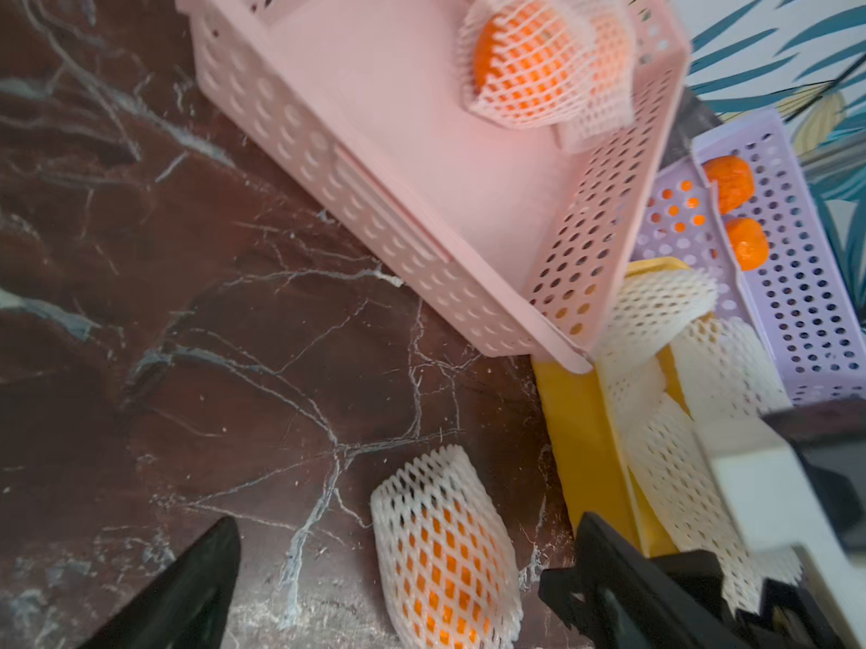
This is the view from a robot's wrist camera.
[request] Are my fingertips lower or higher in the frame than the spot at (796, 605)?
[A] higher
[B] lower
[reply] A
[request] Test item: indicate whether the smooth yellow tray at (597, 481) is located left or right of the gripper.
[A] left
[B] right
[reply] B
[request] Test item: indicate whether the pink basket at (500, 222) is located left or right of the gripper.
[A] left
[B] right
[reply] B
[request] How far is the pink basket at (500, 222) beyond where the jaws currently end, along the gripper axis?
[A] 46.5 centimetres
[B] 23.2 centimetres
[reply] B
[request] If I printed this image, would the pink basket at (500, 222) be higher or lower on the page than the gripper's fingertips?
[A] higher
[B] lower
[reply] A
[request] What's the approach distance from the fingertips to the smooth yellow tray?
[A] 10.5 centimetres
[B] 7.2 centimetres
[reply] A
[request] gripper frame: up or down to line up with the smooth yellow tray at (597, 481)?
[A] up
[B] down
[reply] B
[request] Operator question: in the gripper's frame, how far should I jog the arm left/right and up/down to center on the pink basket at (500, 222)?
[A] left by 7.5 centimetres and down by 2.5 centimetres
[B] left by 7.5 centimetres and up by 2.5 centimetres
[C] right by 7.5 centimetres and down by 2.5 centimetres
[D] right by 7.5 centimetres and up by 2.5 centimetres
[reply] D
